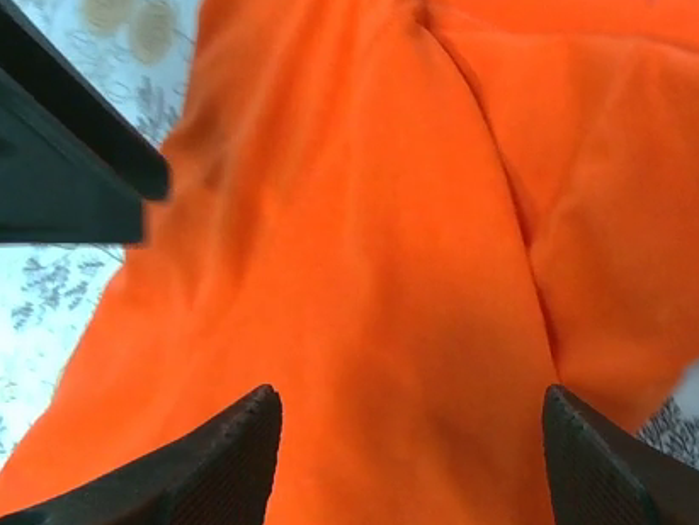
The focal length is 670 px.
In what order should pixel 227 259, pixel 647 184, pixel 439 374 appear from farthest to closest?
1. pixel 227 259
2. pixel 439 374
3. pixel 647 184

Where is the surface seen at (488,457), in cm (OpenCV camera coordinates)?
(3.6, 5.1, 16.8)

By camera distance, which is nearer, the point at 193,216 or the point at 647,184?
the point at 647,184

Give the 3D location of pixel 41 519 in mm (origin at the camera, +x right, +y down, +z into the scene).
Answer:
(-35, 29, 77)

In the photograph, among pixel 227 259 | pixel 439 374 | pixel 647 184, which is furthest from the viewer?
pixel 227 259

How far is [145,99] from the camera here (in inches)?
11.52

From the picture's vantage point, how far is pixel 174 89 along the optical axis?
0.927ft

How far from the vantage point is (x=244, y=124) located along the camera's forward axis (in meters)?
0.22

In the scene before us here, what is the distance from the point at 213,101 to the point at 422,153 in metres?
0.09

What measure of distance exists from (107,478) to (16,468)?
218mm

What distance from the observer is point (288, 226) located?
211 millimetres

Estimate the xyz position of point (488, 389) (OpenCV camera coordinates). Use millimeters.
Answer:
(36, 33, 168)

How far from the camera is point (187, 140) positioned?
0.816 ft

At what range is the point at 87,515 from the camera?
78 millimetres

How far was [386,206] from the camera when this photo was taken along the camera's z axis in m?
0.18

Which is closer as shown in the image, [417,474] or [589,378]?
[589,378]

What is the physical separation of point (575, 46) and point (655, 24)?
2.0 centimetres

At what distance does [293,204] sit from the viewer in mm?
211

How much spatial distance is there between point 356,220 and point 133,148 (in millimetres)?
74

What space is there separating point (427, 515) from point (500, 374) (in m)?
0.04

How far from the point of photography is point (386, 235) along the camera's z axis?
18.4 cm

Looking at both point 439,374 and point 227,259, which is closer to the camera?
point 439,374

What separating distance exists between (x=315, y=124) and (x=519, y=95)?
0.06 m
